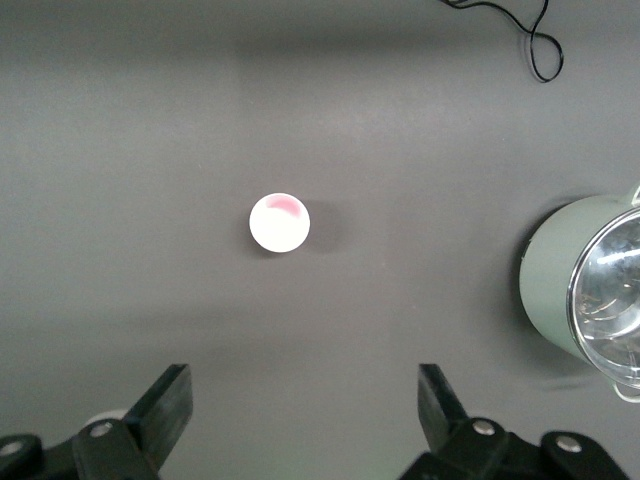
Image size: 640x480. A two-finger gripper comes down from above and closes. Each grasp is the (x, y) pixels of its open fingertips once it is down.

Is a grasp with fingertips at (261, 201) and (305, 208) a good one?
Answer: No

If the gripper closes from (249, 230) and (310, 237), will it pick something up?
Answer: Yes

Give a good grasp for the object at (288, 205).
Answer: [[270, 189], [305, 242]]

